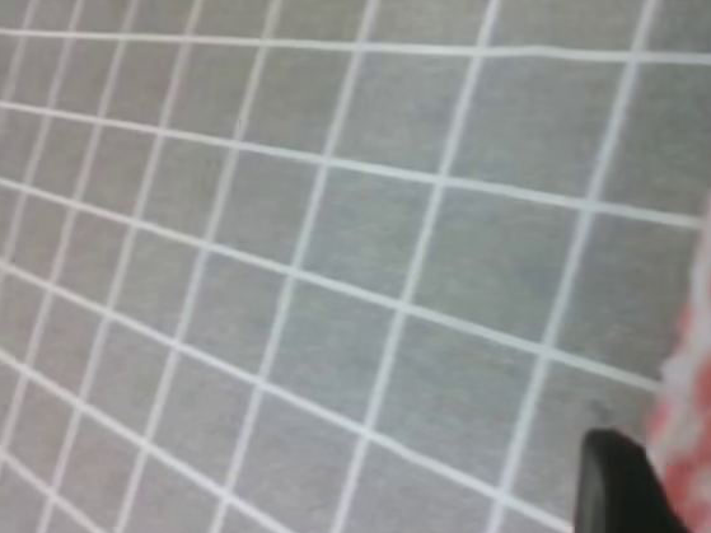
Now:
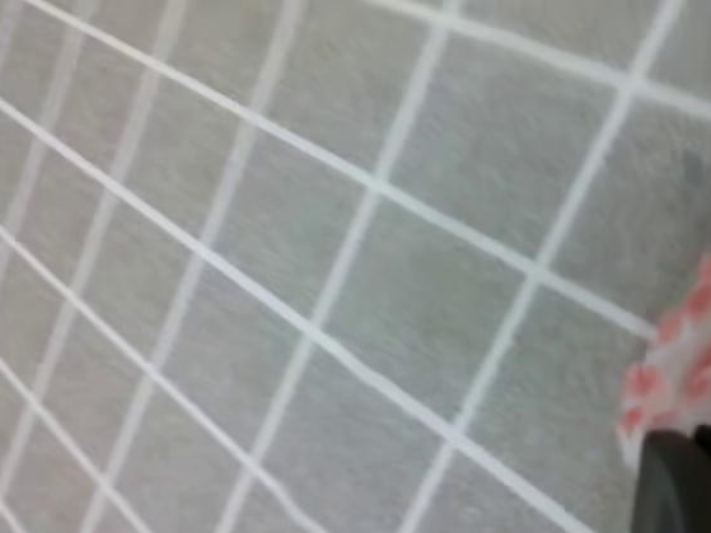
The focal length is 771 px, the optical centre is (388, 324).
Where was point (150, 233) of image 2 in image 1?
[178, 483]
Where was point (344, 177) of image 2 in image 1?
[336, 427]
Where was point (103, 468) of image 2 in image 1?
out of view
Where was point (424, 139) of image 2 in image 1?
[395, 394]
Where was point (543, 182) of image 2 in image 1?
[491, 425]
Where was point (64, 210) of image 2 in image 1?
[101, 467]
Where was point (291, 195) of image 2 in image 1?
[295, 444]
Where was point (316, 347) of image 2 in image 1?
out of view
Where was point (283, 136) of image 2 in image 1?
[283, 396]
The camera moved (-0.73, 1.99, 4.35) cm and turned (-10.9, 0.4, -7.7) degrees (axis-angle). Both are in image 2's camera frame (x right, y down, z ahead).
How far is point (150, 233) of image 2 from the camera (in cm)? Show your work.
Same point in image 1: (178, 483)
Lens distortion: small
Without the rotation = (178, 483) rotated by (10.9, -0.4, 7.7) degrees = (166, 305)
Shift in y = 305 - 233 = 72 px
Pixels from centre = 305 - 324 = -19 px
Depth = (focal length * move down - pixels from centre * move ahead) / shift = (771 * 1.99 - (-19) * 4.35) / 72 = (1534.29 - (-82.65)) / 72 = 1616.94 / 72 = 22.5 cm
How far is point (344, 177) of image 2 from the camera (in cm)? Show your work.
Same point in image 1: (336, 427)
Lens distortion: small
Without the rotation = (336, 427) rotated by (10.9, -0.4, 7.7) degrees = (328, 272)
Shift in y = 272 - 177 = 95 px
Pixels from centre = 272 - 324 = -52 px
Depth = (focal length * move down - pixels from centre * move ahead) / shift = (771 * 1.99 - (-52) * 4.35) / 95 = (1534.29 - (-226.2)) / 95 = 1760.49 / 95 = 18.5 cm
